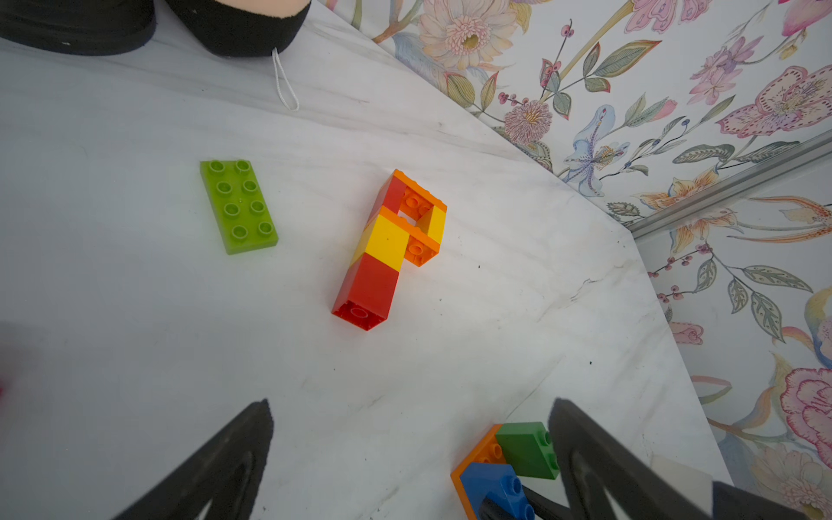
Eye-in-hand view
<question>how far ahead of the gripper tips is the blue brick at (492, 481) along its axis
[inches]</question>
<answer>1.7 inches.</answer>
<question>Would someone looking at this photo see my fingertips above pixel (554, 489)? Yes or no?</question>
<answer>Yes.</answer>
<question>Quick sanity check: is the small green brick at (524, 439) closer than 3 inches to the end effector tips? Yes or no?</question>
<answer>No.</answer>
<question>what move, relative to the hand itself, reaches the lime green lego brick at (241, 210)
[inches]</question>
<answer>4.6 inches left, 0.9 inches up, 5.0 inches forward.</answer>
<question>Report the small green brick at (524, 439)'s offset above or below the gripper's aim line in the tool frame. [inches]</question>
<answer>5.0 inches down.</answer>
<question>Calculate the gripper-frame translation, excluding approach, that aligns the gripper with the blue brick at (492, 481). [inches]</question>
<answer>2.0 inches right, 4.7 inches down.</answer>
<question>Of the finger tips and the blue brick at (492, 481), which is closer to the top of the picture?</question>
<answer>The finger tips.</answer>
